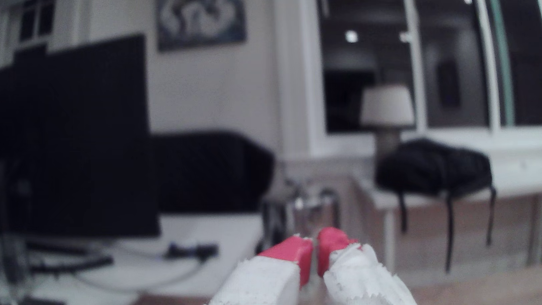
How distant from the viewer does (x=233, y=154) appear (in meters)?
1.114

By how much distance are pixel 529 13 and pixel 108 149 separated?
6.535 feet

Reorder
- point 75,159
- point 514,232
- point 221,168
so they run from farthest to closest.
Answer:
point 514,232, point 221,168, point 75,159

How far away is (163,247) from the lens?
795mm

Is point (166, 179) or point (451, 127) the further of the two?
point (451, 127)

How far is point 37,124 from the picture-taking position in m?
0.627

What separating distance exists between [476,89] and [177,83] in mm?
1417

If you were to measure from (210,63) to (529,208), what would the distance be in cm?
167.9

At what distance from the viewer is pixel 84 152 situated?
2.056ft

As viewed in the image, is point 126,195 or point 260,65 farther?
point 260,65

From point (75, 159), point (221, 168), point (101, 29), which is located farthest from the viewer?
point (101, 29)

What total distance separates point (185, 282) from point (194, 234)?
0.795ft

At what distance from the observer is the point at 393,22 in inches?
68.11

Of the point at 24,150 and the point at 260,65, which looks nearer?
the point at 24,150

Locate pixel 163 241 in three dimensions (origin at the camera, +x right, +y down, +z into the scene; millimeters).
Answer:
(-228, 190, 833)

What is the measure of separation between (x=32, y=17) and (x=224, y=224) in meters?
1.880

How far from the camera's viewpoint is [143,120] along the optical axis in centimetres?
62.2

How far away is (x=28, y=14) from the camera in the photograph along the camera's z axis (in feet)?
6.185

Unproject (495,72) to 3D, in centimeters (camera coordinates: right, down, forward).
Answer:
(106.7, -38.8, 166.2)

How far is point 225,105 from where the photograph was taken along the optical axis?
6.078 ft

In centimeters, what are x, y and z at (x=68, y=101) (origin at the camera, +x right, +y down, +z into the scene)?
(-34.7, -8.8, 62.3)

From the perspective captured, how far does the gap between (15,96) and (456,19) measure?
1801 millimetres

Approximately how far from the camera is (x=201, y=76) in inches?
73.13
